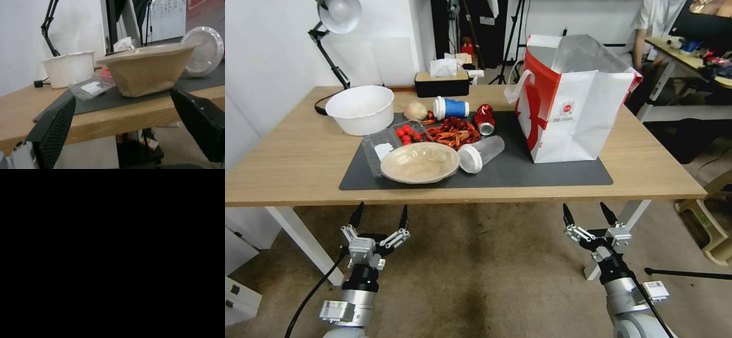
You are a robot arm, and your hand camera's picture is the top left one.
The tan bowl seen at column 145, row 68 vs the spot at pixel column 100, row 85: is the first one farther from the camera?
no
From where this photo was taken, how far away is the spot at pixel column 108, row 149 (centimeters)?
I'd estimate 93.1 cm.
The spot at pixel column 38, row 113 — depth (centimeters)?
I'd estimate 24.5 cm.
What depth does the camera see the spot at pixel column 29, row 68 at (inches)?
Looks like 30.8 in.
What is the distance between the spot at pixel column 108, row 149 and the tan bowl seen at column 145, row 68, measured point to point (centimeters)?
Around 85.5 cm, point to point.
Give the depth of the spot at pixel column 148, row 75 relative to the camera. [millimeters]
Close to 198 mm.
